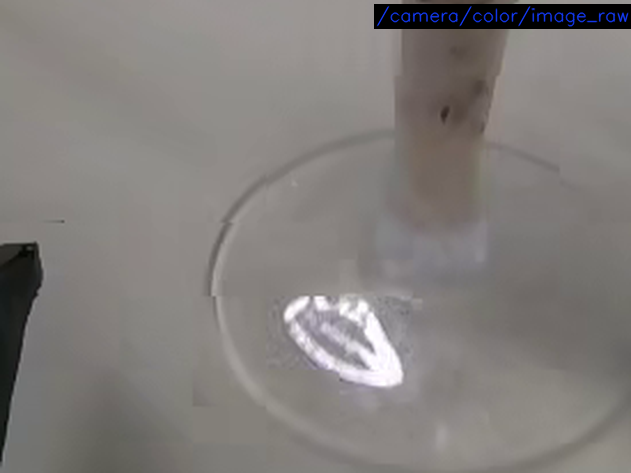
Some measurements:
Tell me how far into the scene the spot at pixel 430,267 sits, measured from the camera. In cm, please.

14 centimeters

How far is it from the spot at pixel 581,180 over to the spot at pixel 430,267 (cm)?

3 centimeters

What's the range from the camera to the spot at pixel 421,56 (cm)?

10 centimeters

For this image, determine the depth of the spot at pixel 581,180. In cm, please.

16 centimeters

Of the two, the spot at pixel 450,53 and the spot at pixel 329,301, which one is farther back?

The spot at pixel 329,301

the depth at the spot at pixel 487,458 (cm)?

12 centimeters

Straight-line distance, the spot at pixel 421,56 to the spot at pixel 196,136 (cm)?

7 centimeters

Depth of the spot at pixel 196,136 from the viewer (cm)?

17 centimeters

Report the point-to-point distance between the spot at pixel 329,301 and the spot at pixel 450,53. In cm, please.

5 centimeters

